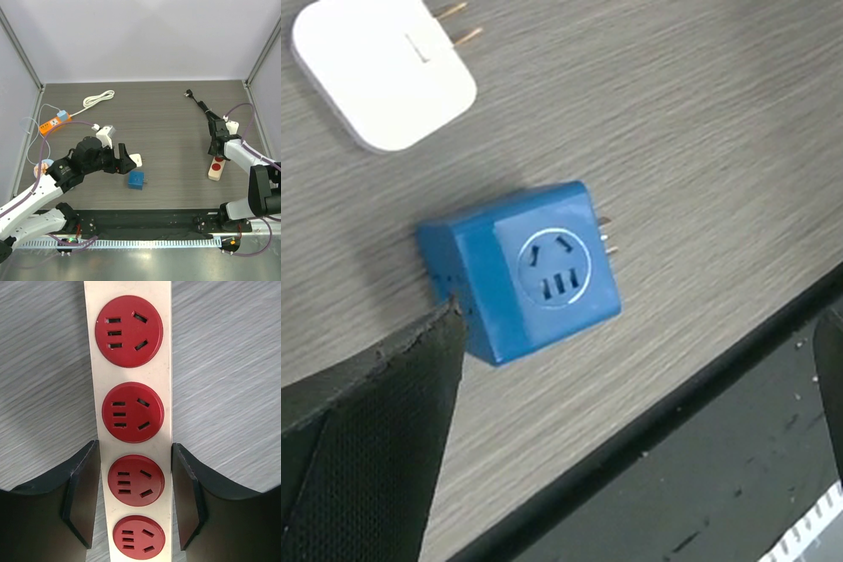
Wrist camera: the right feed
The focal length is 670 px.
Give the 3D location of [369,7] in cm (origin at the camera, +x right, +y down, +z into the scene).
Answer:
(-7.7, -11.1, 27.4)

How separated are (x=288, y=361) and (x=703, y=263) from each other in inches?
8.30

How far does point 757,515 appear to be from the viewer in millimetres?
396

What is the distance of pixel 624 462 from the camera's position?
14.08 inches

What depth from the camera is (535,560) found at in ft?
1.110

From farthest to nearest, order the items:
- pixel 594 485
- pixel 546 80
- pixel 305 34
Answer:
pixel 594 485 > pixel 546 80 > pixel 305 34

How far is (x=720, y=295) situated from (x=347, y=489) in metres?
0.307

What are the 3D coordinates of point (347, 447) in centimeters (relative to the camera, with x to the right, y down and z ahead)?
(-2.8, 2.2, 9.6)

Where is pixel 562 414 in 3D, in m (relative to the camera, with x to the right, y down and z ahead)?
(0.001, 0.066, 0.341)

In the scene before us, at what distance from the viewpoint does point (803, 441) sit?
0.410 metres

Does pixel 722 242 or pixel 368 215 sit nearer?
pixel 368 215

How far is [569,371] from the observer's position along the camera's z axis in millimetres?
340

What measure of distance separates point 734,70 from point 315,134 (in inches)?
8.94

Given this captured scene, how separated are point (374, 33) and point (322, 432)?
22.6cm

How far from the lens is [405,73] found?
282 mm

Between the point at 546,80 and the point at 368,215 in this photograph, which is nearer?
the point at 368,215

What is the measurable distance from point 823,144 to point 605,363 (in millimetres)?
204

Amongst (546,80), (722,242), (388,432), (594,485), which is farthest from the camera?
(722,242)

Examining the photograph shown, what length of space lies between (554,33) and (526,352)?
0.161m

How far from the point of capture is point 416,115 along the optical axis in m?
0.285

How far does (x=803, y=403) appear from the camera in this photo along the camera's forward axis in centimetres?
40.8

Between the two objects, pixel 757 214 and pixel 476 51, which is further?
pixel 757 214

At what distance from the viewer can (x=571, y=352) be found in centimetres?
34.0
